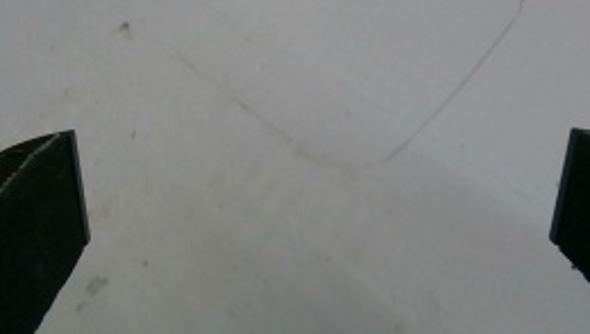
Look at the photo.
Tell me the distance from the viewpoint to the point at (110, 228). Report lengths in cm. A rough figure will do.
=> I'd estimate 21 cm.
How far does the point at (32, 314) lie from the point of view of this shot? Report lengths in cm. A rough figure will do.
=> Approximately 7 cm.
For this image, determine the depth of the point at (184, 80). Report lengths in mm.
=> Roughly 244 mm.
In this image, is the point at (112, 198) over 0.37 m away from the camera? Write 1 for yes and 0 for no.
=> 0
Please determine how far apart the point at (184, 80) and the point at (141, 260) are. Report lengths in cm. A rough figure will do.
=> About 9 cm, straight-line.
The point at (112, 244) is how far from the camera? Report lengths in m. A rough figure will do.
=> I'd say 0.21 m.
